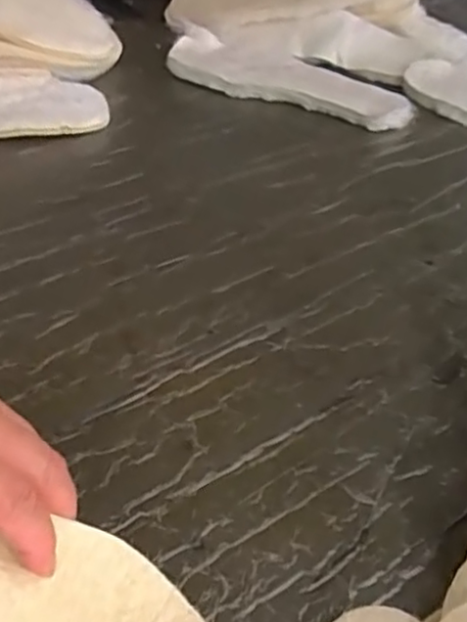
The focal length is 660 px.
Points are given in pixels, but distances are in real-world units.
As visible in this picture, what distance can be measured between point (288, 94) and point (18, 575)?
559 mm

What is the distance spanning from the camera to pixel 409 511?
352 millimetres

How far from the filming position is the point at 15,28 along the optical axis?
2.190 feet

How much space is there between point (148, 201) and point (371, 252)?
198 mm

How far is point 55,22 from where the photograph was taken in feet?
2.266

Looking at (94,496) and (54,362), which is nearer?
(94,496)

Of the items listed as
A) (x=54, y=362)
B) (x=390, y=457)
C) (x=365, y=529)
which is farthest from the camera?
(x=54, y=362)

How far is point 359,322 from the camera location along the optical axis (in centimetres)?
46.8

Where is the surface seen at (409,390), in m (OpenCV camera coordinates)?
(0.114, 0.052, 0.417)

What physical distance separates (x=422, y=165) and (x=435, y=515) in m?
0.390

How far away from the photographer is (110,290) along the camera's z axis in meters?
0.490

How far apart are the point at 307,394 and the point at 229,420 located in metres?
0.053

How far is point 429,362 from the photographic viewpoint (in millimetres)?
437

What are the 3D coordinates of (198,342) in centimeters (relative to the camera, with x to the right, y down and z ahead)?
(-2.3, 2.2, 45.5)

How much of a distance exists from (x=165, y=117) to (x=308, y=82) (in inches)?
6.34

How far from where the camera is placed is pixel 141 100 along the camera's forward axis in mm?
738

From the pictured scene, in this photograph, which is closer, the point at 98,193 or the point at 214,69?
the point at 98,193

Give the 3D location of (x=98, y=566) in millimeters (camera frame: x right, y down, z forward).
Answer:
(-60, 114, 300)

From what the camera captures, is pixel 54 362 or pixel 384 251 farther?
pixel 384 251

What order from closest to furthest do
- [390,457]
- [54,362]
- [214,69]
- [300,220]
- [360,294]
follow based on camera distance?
1. [390,457]
2. [54,362]
3. [360,294]
4. [300,220]
5. [214,69]

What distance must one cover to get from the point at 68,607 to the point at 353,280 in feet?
1.015

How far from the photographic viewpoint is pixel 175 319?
18.47 inches

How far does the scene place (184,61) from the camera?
756 mm
